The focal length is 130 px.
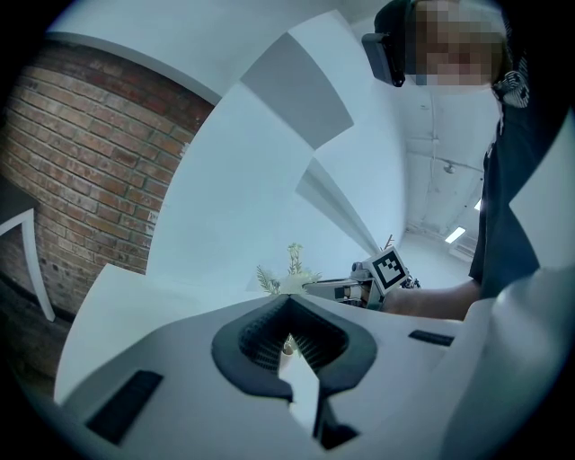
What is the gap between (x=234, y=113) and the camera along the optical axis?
0.328m

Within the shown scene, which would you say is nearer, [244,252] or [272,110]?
[272,110]

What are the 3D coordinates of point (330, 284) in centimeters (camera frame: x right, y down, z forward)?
(7.5, 9.7, 22.3)

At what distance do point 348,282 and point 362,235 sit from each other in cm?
176.6

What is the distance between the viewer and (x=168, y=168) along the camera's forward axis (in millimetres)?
405

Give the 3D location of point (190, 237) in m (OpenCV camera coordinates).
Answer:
(-0.319, 0.027, 0.389)

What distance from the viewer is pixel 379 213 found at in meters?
1.419

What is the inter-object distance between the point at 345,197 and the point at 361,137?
44.9 cm

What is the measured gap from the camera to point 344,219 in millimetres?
1266

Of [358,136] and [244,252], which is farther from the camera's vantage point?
[358,136]

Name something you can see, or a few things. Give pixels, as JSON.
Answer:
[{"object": "flowers", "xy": [291, 279]}]

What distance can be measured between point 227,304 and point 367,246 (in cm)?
215.3

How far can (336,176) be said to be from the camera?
72.8 centimetres

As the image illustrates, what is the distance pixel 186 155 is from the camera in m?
0.305

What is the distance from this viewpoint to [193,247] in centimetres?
40.6

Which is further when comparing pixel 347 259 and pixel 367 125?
pixel 347 259

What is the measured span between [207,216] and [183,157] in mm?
191

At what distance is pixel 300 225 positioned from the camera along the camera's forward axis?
0.926 metres
